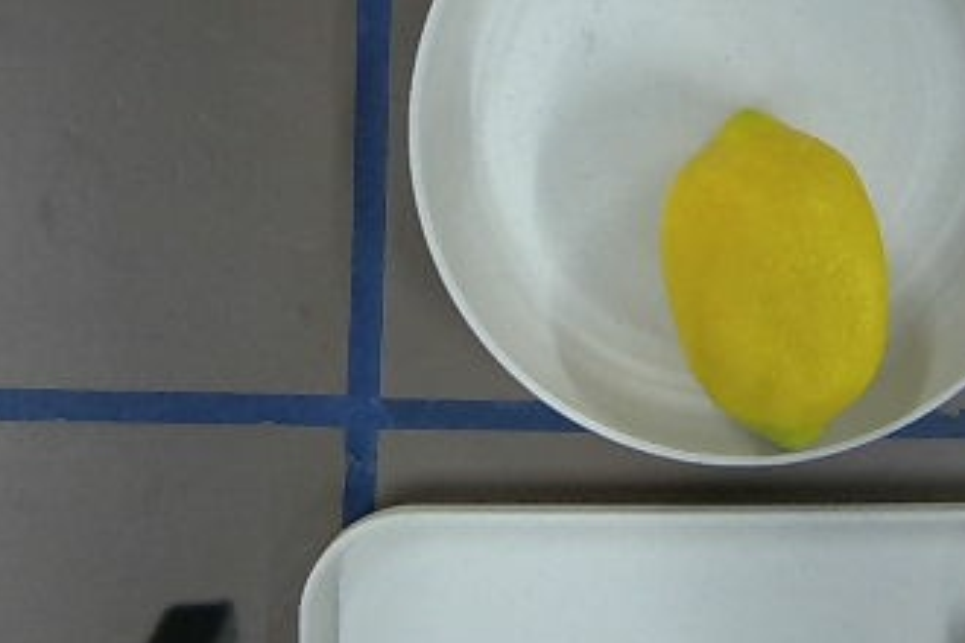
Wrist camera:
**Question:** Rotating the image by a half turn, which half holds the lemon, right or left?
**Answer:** Left

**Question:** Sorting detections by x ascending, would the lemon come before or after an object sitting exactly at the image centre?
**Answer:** After

